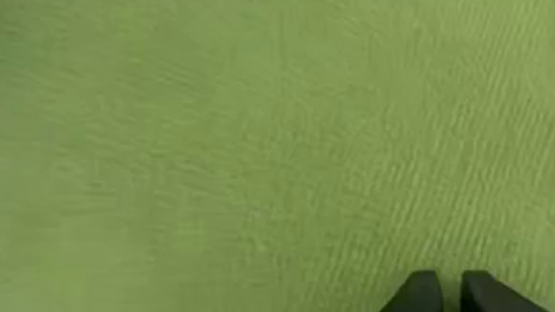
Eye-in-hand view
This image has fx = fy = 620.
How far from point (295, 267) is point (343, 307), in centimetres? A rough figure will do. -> 1 cm or so.
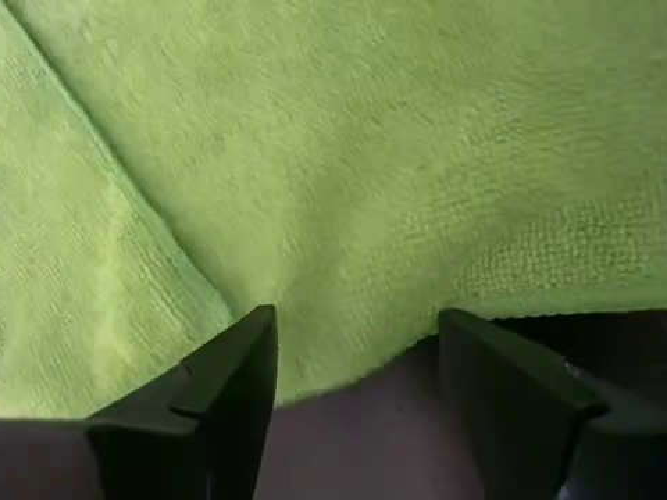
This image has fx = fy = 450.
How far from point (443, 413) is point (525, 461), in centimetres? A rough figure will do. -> 4 cm or so.
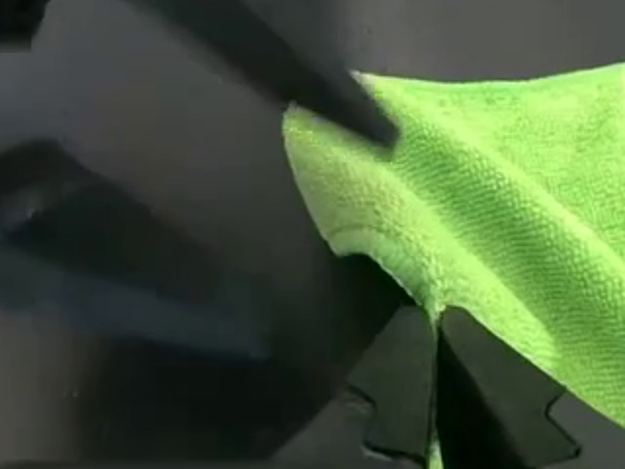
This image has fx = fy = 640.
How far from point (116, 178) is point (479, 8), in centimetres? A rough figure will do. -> 15 cm or so.
